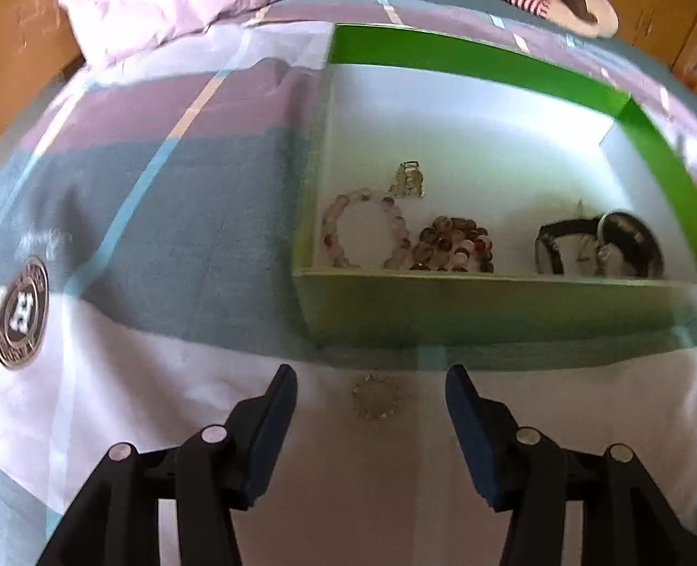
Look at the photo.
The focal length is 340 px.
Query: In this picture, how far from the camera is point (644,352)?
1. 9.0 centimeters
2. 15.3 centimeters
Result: 2
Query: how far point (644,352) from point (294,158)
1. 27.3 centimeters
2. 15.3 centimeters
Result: 1
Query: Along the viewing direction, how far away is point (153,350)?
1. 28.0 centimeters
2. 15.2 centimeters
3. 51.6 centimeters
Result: 2
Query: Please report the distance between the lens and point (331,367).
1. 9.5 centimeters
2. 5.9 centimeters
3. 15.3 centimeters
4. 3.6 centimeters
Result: 3
